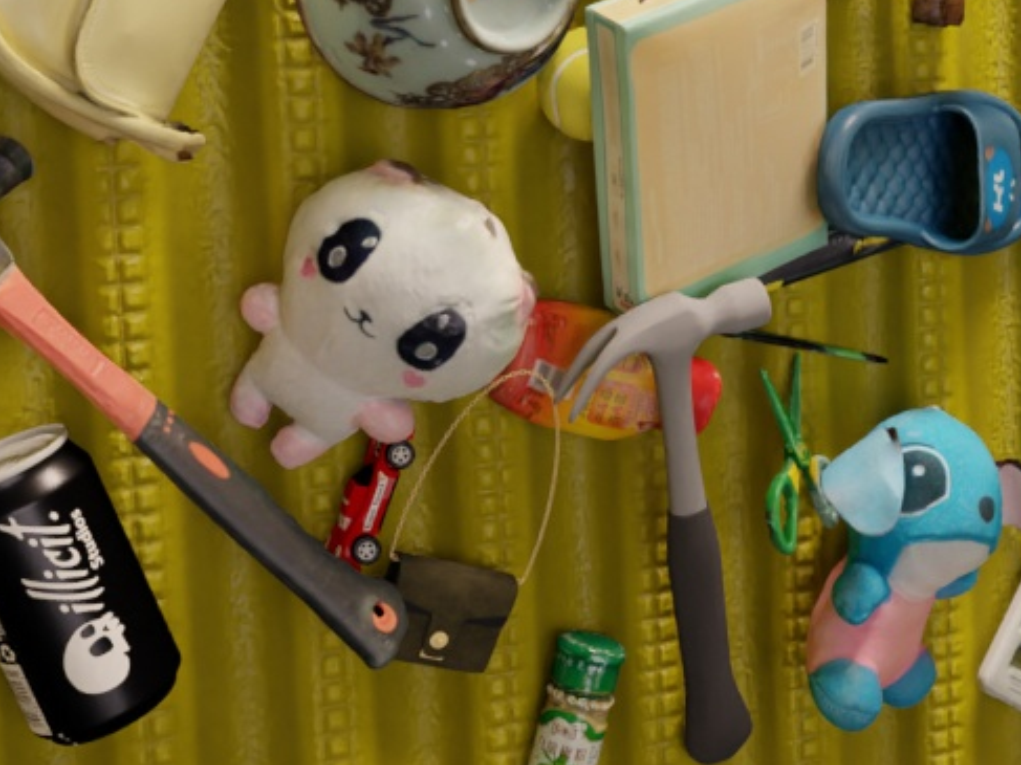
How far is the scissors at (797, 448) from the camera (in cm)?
116.6
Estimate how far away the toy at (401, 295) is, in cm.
103.0
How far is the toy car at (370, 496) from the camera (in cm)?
106.1
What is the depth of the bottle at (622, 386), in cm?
110.9
